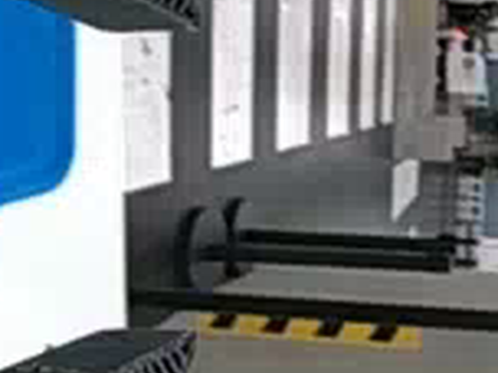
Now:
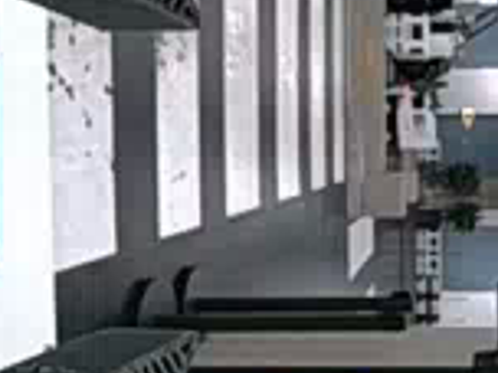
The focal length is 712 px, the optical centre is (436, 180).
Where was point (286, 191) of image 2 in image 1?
[335, 129]
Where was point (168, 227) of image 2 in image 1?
[220, 158]
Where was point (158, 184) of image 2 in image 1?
[212, 116]
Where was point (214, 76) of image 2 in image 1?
[269, 11]
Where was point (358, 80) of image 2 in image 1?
[410, 20]
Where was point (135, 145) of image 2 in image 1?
[191, 75]
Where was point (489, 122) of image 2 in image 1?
out of view
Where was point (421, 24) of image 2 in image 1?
out of view
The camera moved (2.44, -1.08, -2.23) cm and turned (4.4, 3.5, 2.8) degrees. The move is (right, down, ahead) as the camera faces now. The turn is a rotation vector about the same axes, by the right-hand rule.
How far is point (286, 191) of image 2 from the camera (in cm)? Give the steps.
In image 1: (335, 129)
Lens distortion: small
Corrected for the turn = (335, 129) rotated by (-4.4, -3.5, -2.8) degrees = (289, 190)
Shift in x = 289 - 286 = 3 px, too small to triangulate
Depth: about 439.1 cm
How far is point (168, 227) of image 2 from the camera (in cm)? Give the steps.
In image 1: (220, 158)
Lens distortion: small
Corrected for the turn = (220, 158) rotated by (-4.4, -3.5, -2.8) degrees = (172, 225)
Shift in x = 172 - 168 = 4 px, too small to triangulate
Depth: about 260.2 cm
